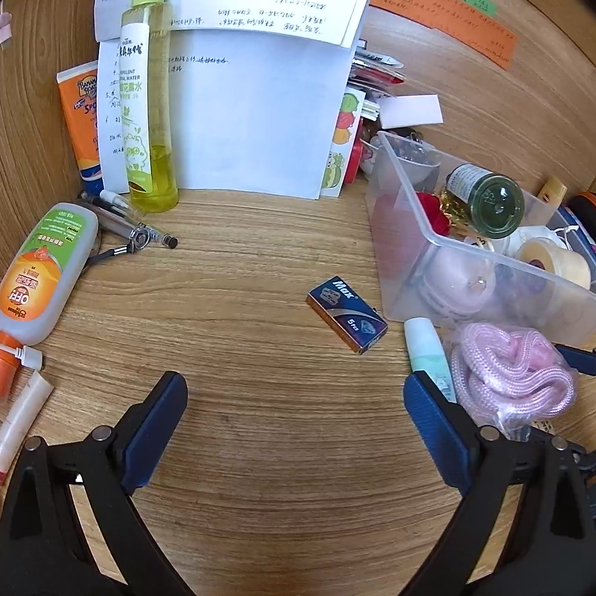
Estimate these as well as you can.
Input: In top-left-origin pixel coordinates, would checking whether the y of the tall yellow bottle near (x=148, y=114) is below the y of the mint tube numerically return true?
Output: Yes
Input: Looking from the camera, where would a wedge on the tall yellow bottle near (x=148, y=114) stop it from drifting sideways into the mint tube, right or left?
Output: Right
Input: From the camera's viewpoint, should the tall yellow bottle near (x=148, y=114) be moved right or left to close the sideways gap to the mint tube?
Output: Right
